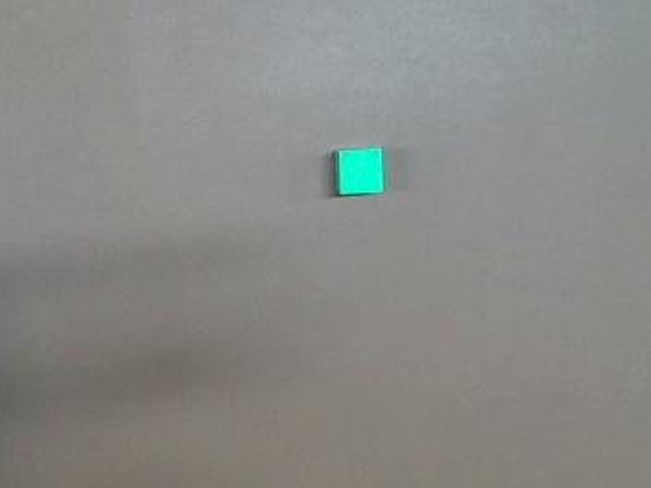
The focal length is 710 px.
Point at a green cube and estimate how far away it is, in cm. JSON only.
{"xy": [358, 171], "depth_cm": 58.2}
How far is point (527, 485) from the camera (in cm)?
67.6
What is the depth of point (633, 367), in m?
0.649
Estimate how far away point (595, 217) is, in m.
0.619
